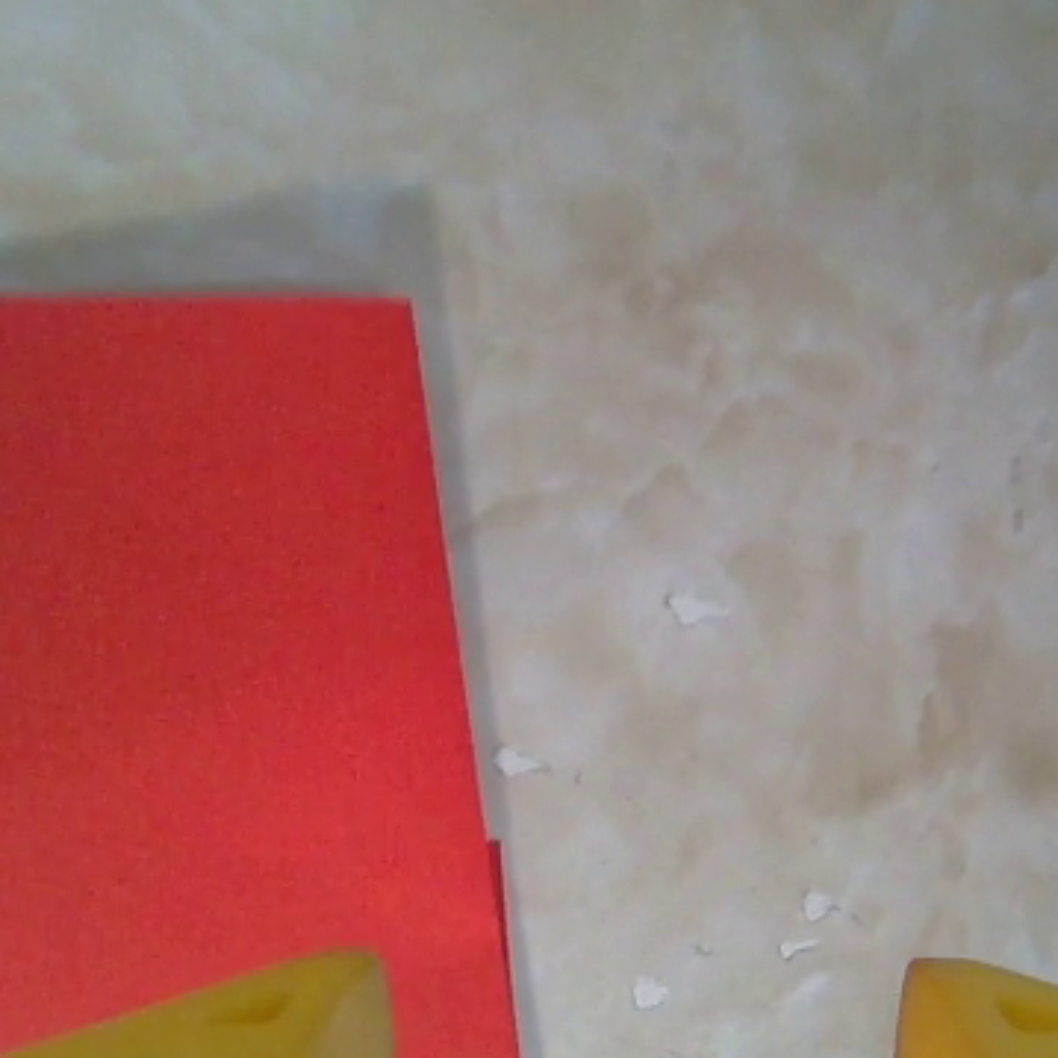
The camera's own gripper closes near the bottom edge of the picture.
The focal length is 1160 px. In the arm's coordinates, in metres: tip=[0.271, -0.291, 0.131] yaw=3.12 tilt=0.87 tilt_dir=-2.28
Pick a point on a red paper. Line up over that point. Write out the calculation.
Red paper: at (113, 549)
Going straight down, the gripper lands at: (213, 903)
Gap right in the image ≈ -0.019 m
Gap up in the image ≈ 0.056 m
Image right, in the arm's axes = (cos(yaw), sin(yaw)) = (cos(3.12), sin(3.12)) = (-1.000, 0.022)
Image up, in the arm's axes = (-sin(yaw), cos(yaw)) = (-0.022, -1.000)
Move = gap right * image right + gap up * image up = -0.019 * (-1.000, 0.022) + 0.056 * (-0.022, -1.000) = (0.018, -0.056) m
Target = tip + move = (0.271, -0.291) + (0.018, -0.056) = (0.289, -0.347) m
Distance to move = sqrt(0.018^2 + (-0.056)^2) = 0.059 m
Lined up to begin with (within 0.02 m)? 0.059 >= 0.02, so no
